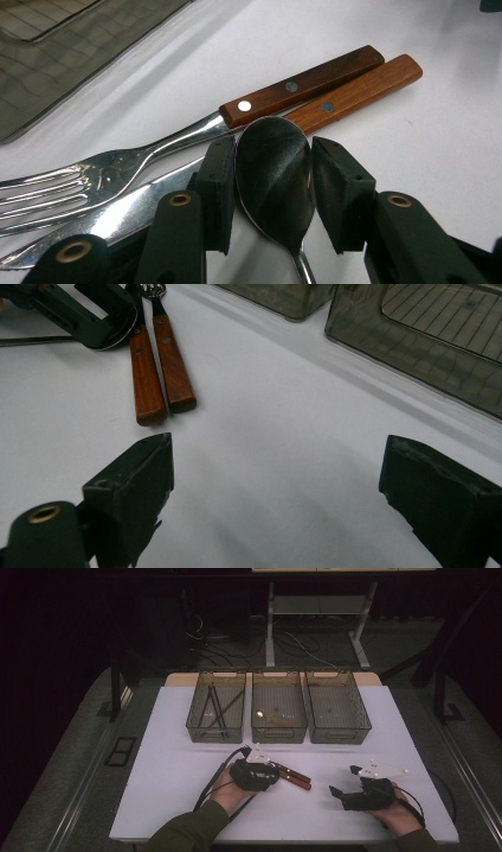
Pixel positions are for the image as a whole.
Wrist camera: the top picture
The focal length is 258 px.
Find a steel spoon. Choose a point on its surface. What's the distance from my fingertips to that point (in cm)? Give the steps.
Where the fingertips would meet: at (272, 158), depth ≈ 11.4 cm
Steel spoon: at (272, 172), depth ≈ 8.7 cm
Ahead = object depth - fingertip depth = 8.7 - 11.4 = -2.7 cm
Right of the fingertips ≈ -0.2 cm
Down from the fingertips ≈ 0.3 cm
Straight-line distance = √(ahead² + right² + down²) = √((-2.7)² + (-0.2)² + 0.3²) = 2.7 cm
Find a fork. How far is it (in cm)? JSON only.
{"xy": [117, 165], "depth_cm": 10.9}
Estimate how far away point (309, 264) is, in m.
0.099
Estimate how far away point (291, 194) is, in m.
0.086
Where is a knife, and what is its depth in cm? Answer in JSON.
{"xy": [355, 91], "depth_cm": 13.1}
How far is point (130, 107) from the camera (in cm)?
12.8
